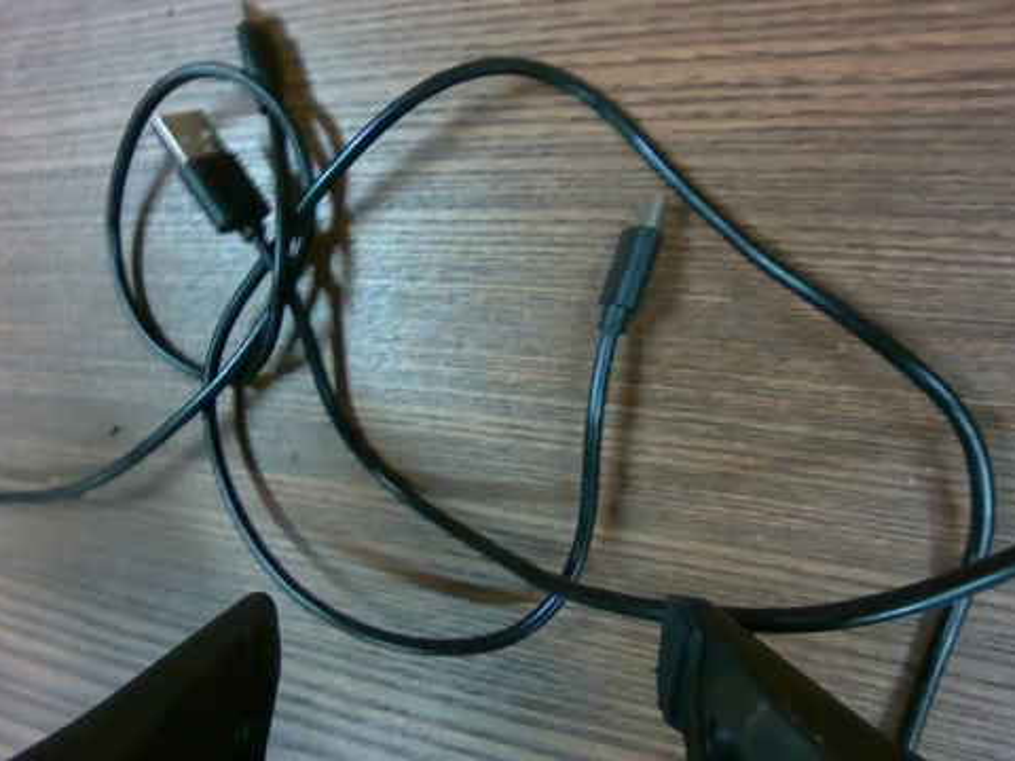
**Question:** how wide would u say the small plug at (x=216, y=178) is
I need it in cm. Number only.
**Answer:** 1.3

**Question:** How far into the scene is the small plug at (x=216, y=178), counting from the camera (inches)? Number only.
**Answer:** 6.3

